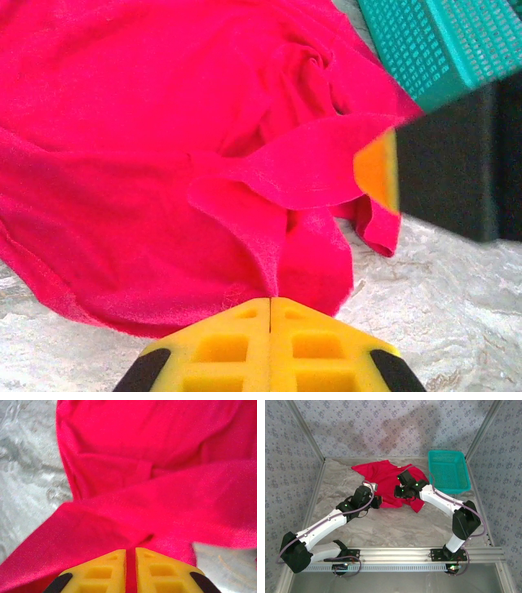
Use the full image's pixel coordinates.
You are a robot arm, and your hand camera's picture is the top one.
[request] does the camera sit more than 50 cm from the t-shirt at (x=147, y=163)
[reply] Nope.
